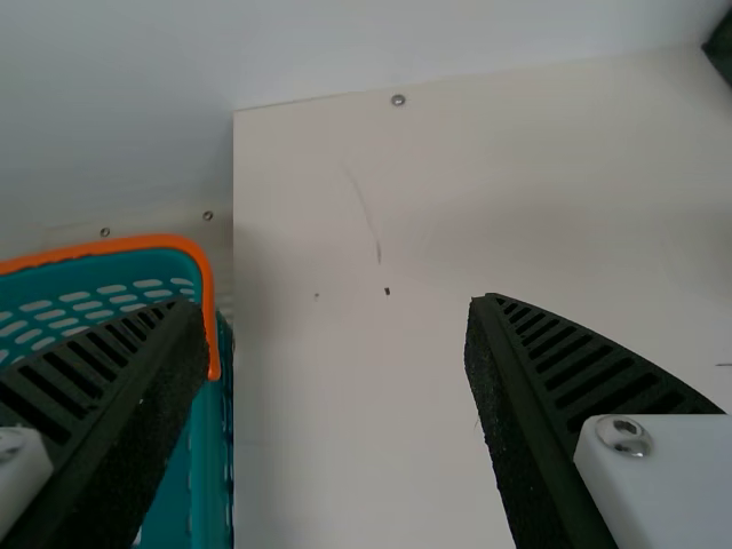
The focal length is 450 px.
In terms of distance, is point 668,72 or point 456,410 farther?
point 668,72

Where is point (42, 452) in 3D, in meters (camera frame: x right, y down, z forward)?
(-0.048, 0.027, 0.065)

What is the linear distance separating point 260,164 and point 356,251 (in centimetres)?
13.5

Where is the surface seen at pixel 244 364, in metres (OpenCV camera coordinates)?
(-0.095, 0.076, 0.349)

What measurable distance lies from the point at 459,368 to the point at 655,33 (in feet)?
1.28

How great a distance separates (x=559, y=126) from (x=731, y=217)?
0.531 feet

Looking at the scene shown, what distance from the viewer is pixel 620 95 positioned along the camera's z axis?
0.43m

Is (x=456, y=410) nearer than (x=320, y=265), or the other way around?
(x=456, y=410)

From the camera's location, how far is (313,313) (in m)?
0.36

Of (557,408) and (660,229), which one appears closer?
(557,408)

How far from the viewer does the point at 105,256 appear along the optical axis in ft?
1.16

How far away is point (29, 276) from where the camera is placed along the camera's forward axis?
357mm

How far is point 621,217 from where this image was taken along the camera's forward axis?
1.238ft

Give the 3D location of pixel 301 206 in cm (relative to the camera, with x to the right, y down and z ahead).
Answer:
(-5.9, -5.6, 40.6)

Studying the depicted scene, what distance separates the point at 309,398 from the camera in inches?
13.16

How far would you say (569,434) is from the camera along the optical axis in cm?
7.3

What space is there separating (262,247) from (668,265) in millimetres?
337

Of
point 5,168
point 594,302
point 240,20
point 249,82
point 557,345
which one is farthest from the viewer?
point 5,168

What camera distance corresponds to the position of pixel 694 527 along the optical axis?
0.06m

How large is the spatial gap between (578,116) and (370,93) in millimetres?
205

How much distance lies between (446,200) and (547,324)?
30.6cm

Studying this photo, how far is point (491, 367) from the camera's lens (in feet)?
0.32

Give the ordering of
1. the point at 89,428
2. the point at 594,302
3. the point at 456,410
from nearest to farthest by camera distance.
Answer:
the point at 89,428 → the point at 456,410 → the point at 594,302
